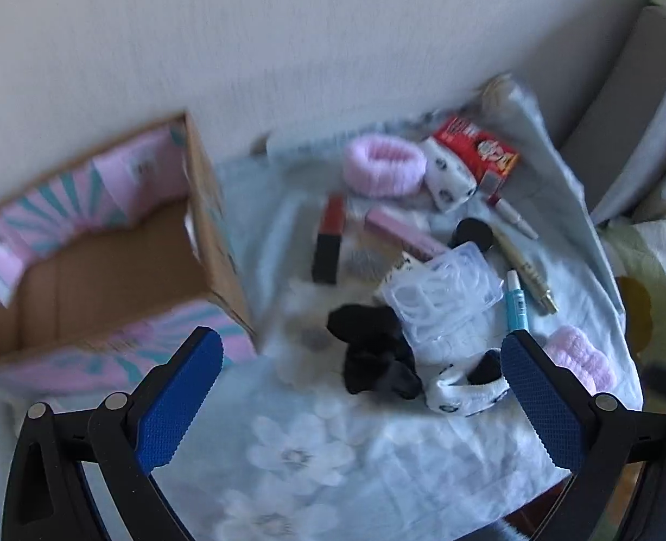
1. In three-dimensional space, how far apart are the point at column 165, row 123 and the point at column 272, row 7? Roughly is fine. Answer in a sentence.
The estimated distance from the point at column 272, row 7 to the point at column 165, row 123 is 13 cm.
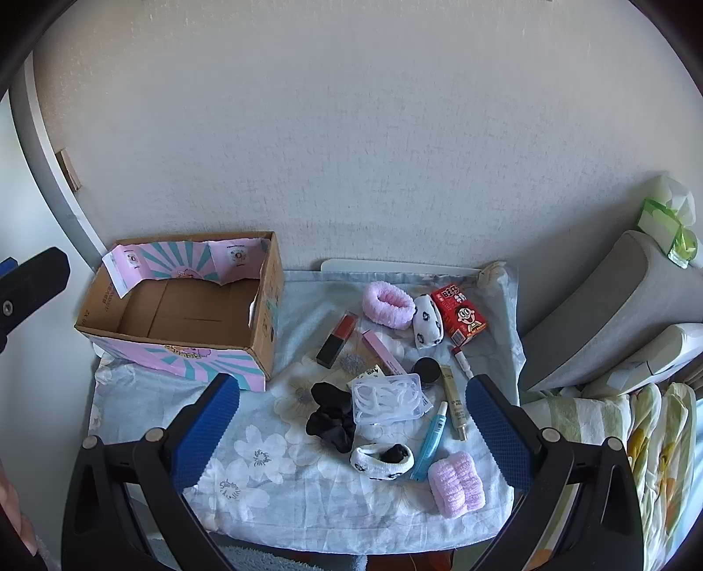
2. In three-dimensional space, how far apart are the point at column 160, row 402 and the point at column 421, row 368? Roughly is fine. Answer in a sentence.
The estimated distance from the point at column 421, row 368 to the point at column 160, row 402 is 36 cm.
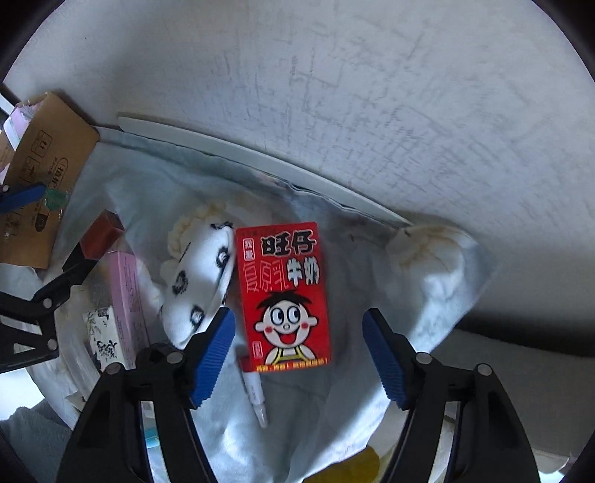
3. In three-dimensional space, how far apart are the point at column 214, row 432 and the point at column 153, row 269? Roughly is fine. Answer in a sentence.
The estimated distance from the point at column 153, row 269 to the point at column 214, row 432 is 14 cm.
